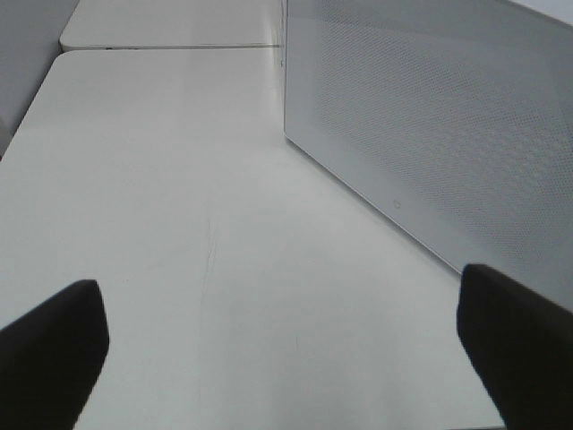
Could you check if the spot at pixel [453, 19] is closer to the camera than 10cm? no
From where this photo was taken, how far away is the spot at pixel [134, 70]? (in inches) The spot at pixel [134, 70] is at a depth of 26in.
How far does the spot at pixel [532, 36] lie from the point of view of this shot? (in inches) The spot at pixel [532, 36] appears at a camera distance of 10in.
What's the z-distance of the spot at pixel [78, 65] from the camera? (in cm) In this image, the depth of the spot at pixel [78, 65] is roughly 66cm.
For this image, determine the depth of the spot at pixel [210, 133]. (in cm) The spot at pixel [210, 133] is at a depth of 56cm.
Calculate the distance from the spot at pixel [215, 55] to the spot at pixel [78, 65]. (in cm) Straight-line distance, the spot at pixel [215, 55] to the spot at pixel [78, 65]: 20cm.
